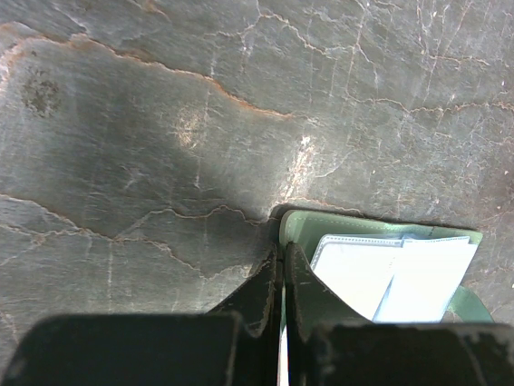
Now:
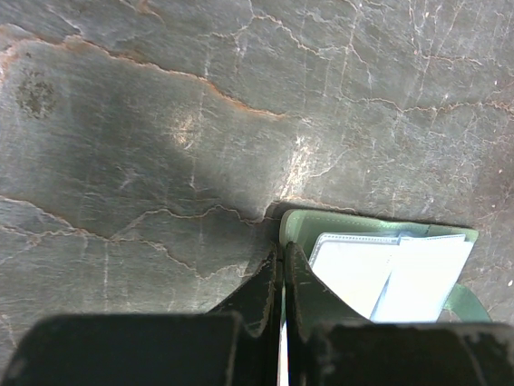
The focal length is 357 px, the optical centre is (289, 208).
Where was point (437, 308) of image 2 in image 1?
[440, 310]
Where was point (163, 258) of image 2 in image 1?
[167, 258]
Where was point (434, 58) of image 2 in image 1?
[441, 58]
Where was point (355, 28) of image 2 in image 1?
[362, 28]
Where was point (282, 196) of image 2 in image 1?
[287, 197]
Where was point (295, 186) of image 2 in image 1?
[300, 187]
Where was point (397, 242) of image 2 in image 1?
[400, 245]
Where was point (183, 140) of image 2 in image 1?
[188, 140]
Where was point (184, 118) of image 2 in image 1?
[189, 118]
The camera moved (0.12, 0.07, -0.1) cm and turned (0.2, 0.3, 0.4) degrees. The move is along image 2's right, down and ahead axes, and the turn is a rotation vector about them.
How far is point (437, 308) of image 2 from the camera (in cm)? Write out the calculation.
Match in image 1: (440, 310)
Lens distortion: small
Corrected for the turn = (440, 310) rotated by (-0.2, -0.3, -0.4) degrees = (439, 310)
Parallax in x = 439 − 437 = 2 px, too small to triangulate
Estimated depth ≈ 24.3 cm
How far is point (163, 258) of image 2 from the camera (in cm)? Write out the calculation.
Match in image 1: (167, 258)
Lens distortion: small
Corrected for the turn = (167, 258) rotated by (-0.2, -0.3, -0.4) degrees = (165, 260)
Parallax in x = 165 − 163 = 2 px, too small to triangulate
Estimated depth ≈ 12.8 cm
